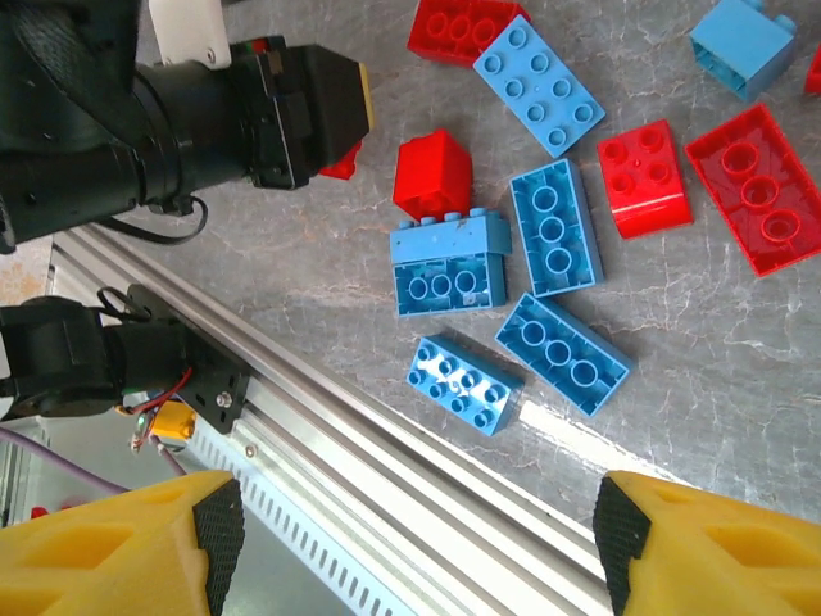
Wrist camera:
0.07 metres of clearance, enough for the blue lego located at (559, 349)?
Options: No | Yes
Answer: Yes
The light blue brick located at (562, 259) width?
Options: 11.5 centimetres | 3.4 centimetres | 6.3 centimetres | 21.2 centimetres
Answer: 3.4 centimetres
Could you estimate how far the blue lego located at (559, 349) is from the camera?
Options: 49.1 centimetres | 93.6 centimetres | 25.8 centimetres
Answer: 25.8 centimetres
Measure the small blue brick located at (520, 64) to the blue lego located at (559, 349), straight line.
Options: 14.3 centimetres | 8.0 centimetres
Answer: 14.3 centimetres
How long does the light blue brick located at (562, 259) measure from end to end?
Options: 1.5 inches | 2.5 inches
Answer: 2.5 inches
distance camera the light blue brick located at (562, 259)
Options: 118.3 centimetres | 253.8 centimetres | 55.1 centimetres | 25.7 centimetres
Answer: 25.7 centimetres
